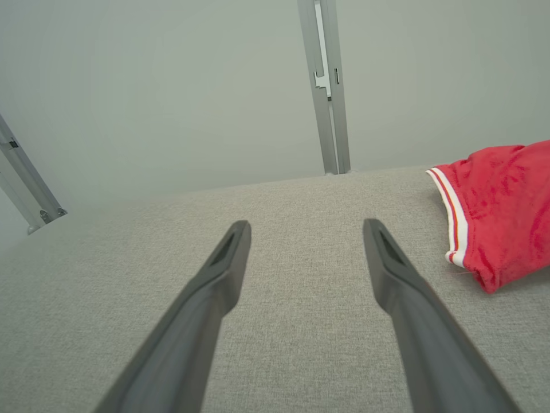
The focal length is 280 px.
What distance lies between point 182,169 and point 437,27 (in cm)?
75.2

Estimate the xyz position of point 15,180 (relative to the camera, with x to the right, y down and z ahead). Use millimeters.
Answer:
(-810, -82, 913)

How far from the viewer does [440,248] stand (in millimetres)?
269

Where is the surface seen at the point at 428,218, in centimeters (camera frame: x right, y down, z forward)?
(17.5, 1.4, 31.0)

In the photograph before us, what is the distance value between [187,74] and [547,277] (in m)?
0.791

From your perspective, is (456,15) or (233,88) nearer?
(456,15)

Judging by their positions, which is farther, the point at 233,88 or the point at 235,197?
the point at 233,88

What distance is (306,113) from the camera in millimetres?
722

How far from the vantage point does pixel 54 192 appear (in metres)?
1.034

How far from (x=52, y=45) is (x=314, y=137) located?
2.416 ft

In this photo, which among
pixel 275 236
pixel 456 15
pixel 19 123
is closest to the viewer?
pixel 275 236

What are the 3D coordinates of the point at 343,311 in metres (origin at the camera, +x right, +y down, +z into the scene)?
(0.058, 0.090, 0.237)

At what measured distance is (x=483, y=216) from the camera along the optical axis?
0.256m

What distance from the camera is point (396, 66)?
624 mm

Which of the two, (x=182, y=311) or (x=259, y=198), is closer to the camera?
(x=182, y=311)

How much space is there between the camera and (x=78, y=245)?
460 mm

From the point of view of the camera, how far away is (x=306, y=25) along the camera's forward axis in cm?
62.2

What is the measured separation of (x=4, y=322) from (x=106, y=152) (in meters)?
0.672

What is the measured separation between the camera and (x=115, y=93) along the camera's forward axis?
79.5 centimetres

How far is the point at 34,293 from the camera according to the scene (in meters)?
0.372

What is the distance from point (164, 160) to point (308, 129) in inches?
17.59

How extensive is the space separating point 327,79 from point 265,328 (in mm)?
610

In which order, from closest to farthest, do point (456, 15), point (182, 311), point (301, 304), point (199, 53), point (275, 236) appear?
point (182, 311), point (301, 304), point (275, 236), point (456, 15), point (199, 53)
